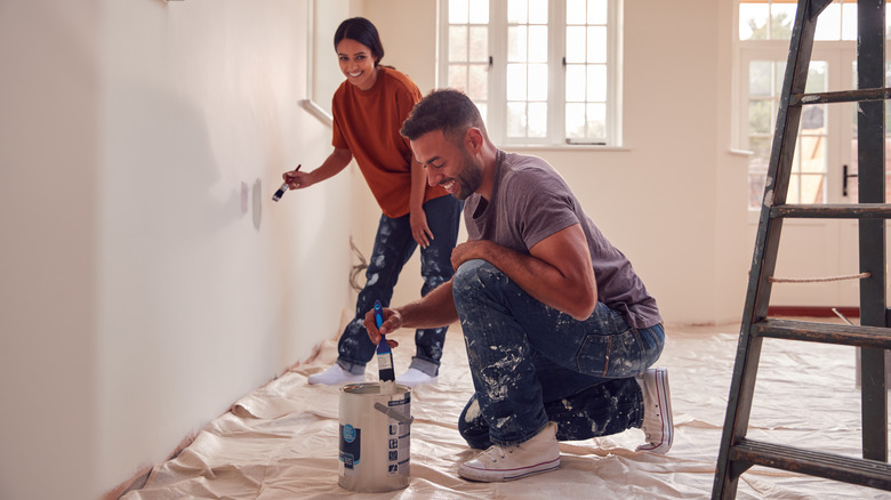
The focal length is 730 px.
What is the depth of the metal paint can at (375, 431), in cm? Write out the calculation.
Edge pixels: (375, 382), (375, 493)
Real size ≈ 21.8 cm
Size in pixels = 493 - 382 = 111 px
Distance from the camera = focal length * real size / size in pixels = 730 * 21.8 / 111 = 143.4 cm
